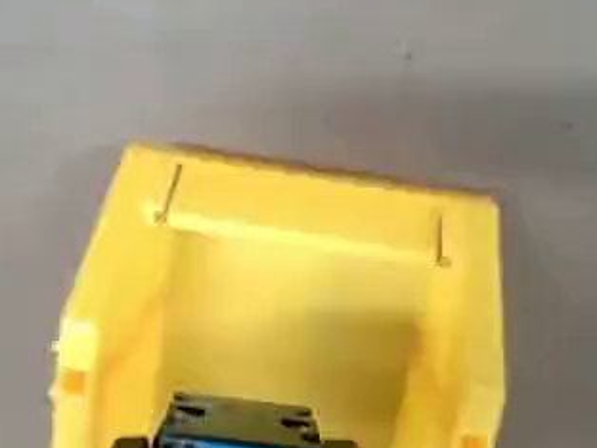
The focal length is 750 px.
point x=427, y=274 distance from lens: 9 in
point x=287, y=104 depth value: 9 in
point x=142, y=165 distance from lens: 8 in
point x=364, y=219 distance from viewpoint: 8 in
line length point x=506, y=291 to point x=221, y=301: 4 in
